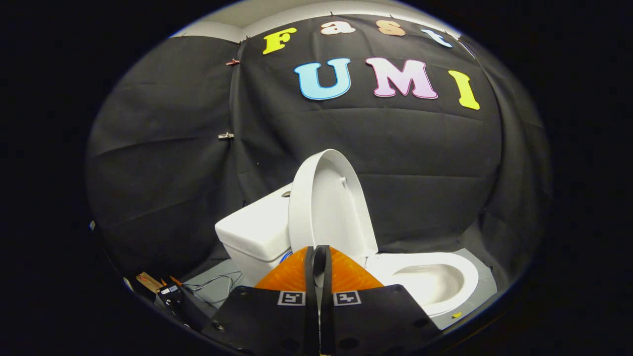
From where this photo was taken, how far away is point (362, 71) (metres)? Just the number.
0.622
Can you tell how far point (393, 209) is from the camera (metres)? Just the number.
0.781
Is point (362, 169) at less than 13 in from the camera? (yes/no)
No
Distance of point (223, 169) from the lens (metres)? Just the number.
0.870
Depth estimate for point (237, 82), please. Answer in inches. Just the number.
31.4
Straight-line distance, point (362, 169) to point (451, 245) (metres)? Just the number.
0.896
